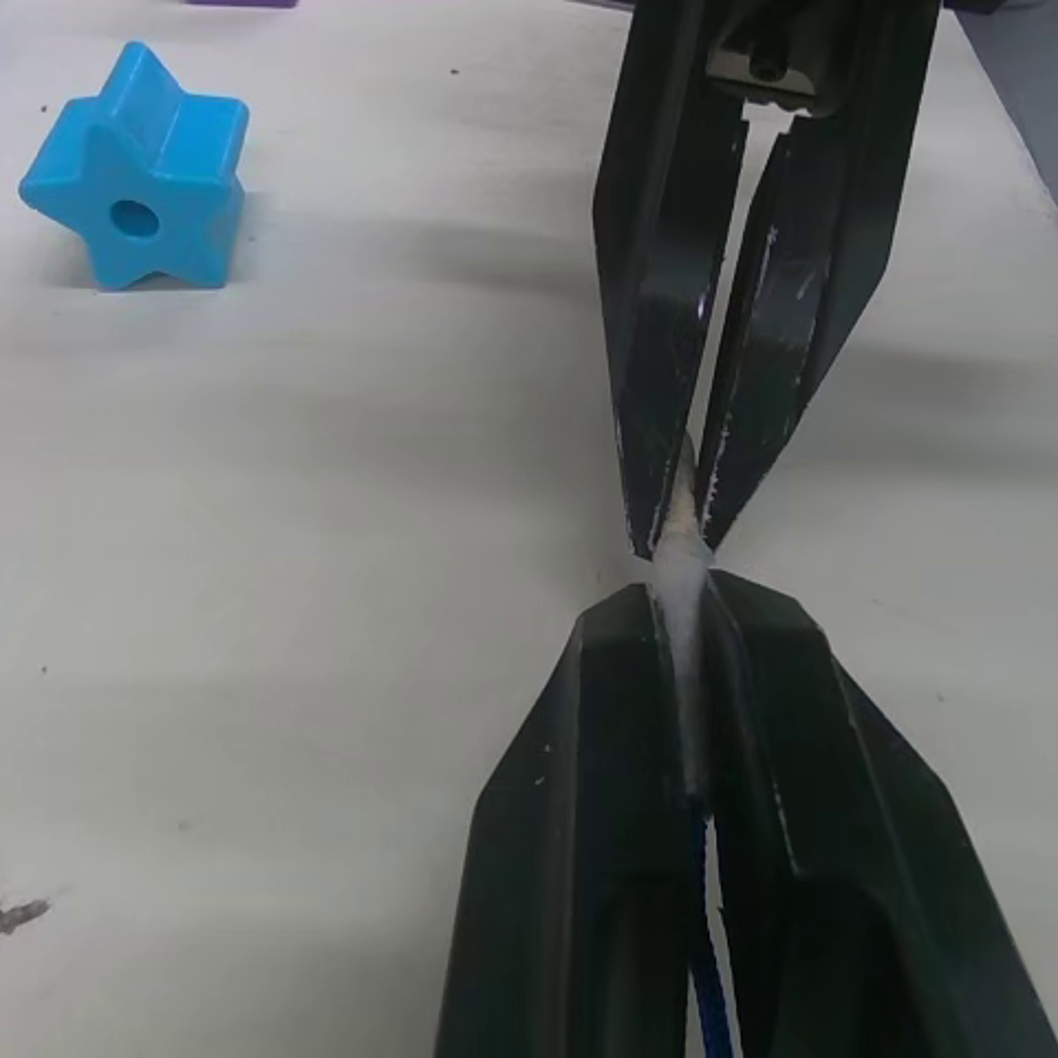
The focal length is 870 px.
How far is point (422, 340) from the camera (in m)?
0.15
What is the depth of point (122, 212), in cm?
14.6
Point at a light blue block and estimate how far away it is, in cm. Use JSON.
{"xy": [135, 175], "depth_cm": 14.0}
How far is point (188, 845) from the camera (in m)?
0.10
